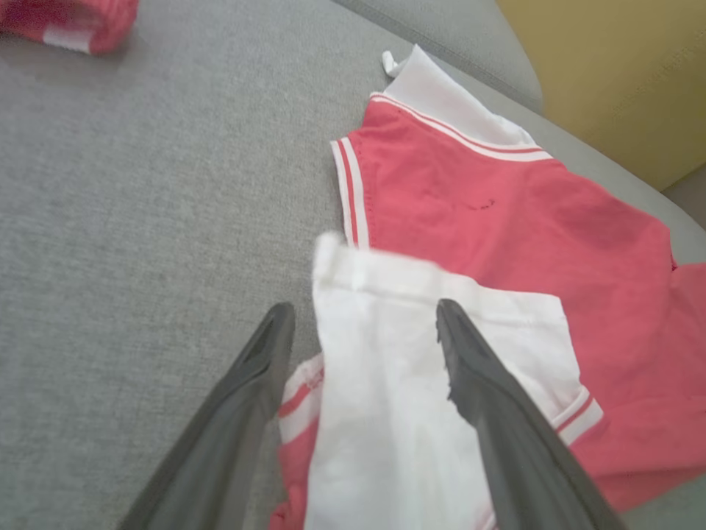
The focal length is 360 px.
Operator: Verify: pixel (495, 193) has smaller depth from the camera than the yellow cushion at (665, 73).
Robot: Yes.
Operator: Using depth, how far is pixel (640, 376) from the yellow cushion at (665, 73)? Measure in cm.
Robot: 58.5
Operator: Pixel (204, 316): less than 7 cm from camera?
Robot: No.
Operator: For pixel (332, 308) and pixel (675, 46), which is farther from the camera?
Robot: pixel (675, 46)
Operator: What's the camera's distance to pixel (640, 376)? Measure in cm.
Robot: 21.0
